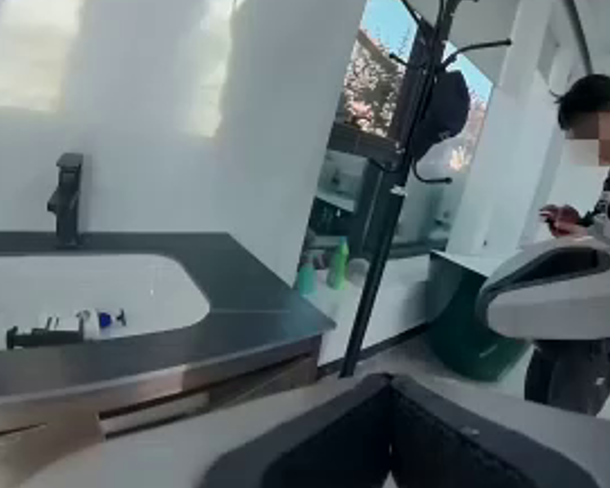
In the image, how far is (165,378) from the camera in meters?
0.467

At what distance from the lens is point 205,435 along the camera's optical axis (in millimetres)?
77

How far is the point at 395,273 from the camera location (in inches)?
65.20

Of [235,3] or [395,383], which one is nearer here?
[395,383]

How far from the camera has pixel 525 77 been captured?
5.546ft

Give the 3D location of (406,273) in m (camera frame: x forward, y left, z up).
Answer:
(1.686, -0.511, -0.156)

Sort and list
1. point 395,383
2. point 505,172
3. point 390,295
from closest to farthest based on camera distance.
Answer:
point 395,383 → point 390,295 → point 505,172

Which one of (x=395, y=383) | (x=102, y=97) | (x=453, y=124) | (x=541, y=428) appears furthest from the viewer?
(x=453, y=124)

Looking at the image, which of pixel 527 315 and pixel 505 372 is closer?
pixel 527 315

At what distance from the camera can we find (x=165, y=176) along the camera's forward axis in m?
0.804

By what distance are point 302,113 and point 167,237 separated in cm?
49.2

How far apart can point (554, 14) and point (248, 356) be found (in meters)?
2.842

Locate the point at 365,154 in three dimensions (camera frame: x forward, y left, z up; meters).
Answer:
(1.501, -0.269, 0.413)

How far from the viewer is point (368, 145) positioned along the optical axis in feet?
4.904

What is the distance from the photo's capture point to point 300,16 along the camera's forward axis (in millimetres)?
811

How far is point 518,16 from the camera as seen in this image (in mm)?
1611

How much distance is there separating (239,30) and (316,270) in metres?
0.904

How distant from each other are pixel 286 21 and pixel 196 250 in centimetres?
62.4

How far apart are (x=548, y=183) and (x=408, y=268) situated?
1975 mm

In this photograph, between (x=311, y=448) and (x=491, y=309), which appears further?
(x=491, y=309)

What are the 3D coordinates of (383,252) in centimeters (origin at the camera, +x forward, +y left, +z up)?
(98.1, -22.9, -2.8)

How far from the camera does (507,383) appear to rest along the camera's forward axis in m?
1.434

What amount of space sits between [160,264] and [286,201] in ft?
1.357
